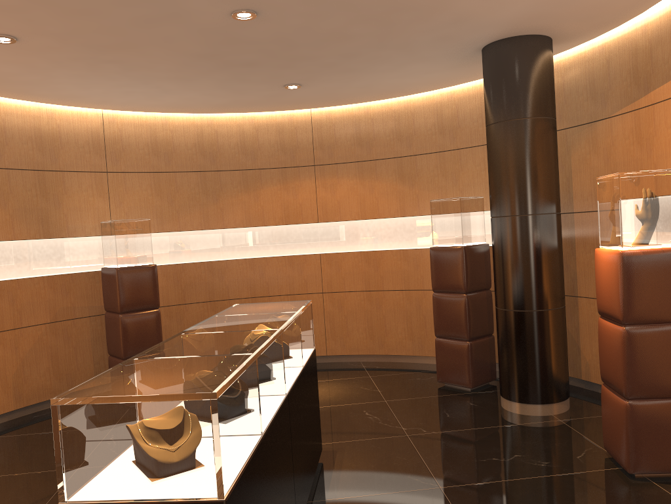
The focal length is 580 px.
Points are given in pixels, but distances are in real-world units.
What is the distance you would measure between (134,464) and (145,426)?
14cm

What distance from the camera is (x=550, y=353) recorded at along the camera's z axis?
510 cm

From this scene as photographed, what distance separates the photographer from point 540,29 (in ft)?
15.9

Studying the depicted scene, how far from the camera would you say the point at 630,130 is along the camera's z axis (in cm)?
501

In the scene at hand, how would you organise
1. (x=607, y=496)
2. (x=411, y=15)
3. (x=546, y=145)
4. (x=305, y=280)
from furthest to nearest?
(x=305, y=280), (x=546, y=145), (x=411, y=15), (x=607, y=496)

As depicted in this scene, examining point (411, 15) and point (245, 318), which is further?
point (411, 15)

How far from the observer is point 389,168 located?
731cm

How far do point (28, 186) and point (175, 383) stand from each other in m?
5.03

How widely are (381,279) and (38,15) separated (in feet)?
15.7

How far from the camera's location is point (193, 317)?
7.39 m

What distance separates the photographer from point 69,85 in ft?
18.5

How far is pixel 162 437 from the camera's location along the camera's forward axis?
201 cm

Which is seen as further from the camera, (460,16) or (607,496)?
(460,16)

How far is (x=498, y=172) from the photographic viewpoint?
519cm

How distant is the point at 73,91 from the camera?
5.88m

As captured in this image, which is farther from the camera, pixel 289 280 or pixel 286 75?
pixel 289 280

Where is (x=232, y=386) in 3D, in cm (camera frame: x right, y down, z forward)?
(-39, 50, 218)

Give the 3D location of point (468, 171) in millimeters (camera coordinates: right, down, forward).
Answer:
(1543, -933, 6756)

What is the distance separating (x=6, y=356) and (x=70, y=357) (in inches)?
27.8

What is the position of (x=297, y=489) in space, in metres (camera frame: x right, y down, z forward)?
(-0.22, 1.36, 3.34)

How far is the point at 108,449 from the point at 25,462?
3.43m

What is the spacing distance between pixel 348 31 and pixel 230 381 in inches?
132

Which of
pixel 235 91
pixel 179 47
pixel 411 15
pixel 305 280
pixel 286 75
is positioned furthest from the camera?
pixel 305 280
